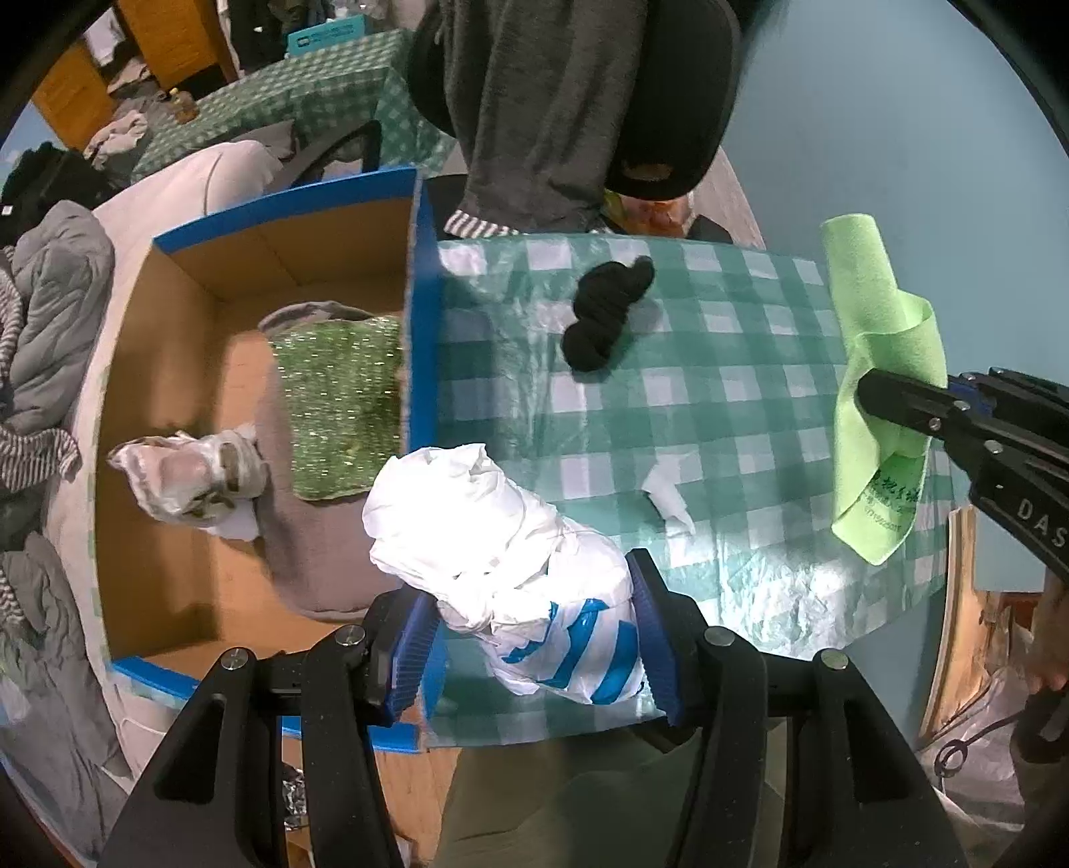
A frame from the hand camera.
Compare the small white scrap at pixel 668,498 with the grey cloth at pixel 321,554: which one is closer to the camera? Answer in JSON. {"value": "grey cloth"}
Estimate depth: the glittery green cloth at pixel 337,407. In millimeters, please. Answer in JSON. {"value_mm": 221}
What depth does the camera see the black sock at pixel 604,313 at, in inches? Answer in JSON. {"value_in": 10.5}
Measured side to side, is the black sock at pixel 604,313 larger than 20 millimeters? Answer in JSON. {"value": true}
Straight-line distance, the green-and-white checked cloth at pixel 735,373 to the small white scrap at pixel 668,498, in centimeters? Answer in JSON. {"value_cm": 12.6}
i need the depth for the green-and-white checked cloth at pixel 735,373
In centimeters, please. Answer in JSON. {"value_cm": 30.4}
